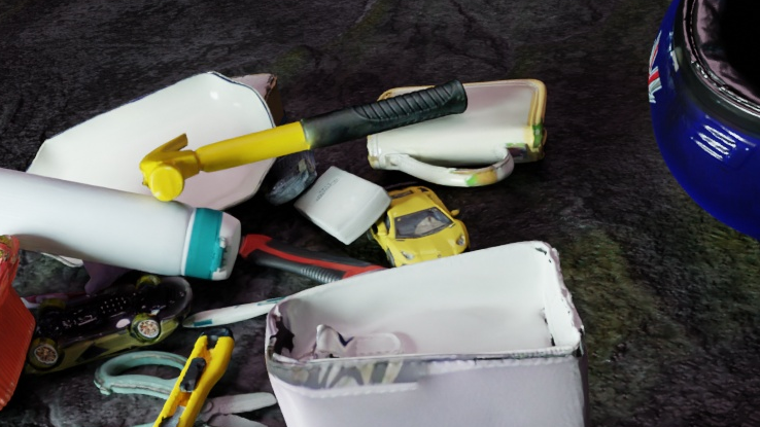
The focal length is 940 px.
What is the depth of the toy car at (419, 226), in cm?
79.5
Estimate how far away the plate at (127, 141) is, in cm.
92.7
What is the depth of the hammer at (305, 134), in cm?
84.2
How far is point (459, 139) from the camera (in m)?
0.852
